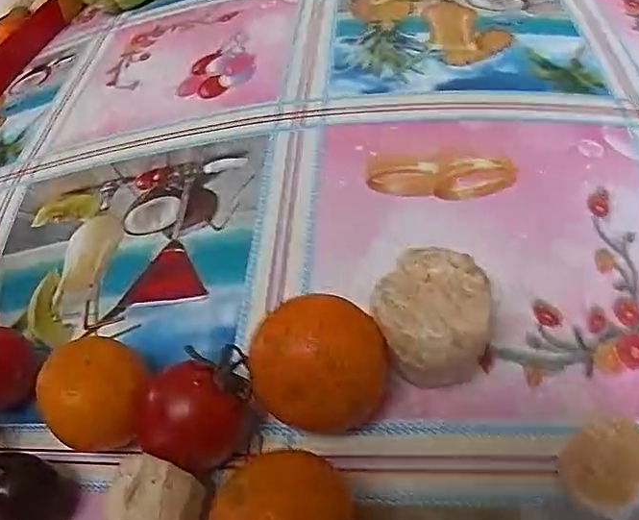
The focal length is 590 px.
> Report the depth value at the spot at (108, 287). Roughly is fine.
21 centimetres
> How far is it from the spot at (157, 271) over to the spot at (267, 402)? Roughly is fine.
9 centimetres
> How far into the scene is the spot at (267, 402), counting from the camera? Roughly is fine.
15 centimetres
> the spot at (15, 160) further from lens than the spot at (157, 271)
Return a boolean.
true
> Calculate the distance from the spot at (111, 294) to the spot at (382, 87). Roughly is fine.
14 centimetres
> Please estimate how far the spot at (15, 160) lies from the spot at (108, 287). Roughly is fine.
13 centimetres
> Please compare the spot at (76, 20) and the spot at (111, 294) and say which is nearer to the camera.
the spot at (111, 294)
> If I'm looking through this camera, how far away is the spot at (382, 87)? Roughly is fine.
25 centimetres
